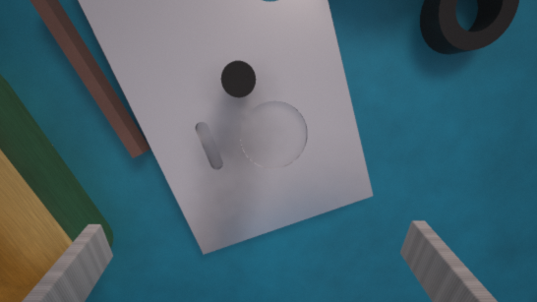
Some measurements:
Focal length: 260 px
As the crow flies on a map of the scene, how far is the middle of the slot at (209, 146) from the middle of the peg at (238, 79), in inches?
2.0
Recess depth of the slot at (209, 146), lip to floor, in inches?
0.3
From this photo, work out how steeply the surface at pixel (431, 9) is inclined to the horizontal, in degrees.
90
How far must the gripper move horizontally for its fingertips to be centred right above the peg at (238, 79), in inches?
2.2
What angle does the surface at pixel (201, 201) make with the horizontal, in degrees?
0
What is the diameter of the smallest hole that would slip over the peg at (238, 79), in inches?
0.7
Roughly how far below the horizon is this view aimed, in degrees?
77
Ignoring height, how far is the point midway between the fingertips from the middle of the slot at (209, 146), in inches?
1.2
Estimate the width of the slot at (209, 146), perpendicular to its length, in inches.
0.4
